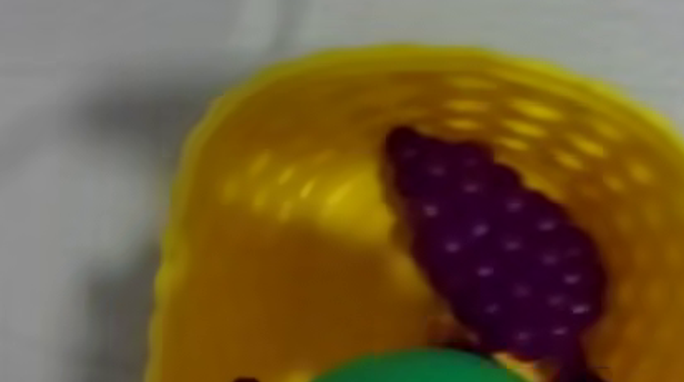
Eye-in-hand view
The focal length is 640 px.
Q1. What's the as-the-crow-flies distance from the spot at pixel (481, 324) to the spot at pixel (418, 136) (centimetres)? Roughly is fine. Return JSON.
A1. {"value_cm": 9}

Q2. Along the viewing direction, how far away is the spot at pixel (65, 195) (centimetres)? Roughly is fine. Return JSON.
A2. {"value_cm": 36}

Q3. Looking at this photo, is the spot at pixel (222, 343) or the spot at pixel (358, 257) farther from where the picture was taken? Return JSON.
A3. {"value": "spot at pixel (358, 257)"}

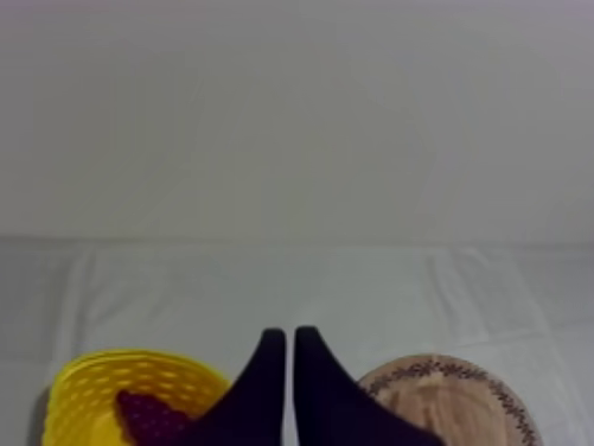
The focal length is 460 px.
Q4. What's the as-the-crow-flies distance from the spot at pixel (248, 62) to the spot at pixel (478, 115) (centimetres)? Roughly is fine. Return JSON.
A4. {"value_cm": 37}

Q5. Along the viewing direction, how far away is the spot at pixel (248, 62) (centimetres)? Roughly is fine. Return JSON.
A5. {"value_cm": 56}

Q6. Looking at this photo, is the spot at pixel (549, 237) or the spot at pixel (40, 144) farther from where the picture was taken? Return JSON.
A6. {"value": "spot at pixel (549, 237)"}

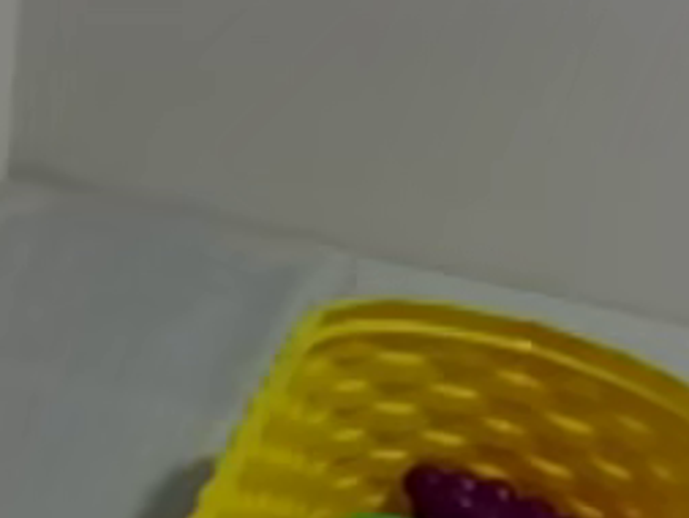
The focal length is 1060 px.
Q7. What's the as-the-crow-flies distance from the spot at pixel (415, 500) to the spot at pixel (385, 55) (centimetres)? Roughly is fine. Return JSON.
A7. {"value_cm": 34}

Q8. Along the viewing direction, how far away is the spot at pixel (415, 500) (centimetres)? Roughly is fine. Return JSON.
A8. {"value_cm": 45}

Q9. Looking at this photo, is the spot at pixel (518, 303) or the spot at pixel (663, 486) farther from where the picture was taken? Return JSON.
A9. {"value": "spot at pixel (518, 303)"}

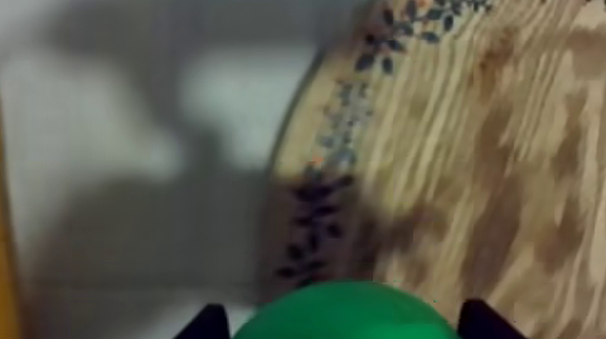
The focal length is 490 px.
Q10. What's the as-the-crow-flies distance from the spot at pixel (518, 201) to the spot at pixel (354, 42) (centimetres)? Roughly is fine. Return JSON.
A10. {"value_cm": 11}

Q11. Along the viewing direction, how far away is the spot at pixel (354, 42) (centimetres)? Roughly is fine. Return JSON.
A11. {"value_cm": 21}

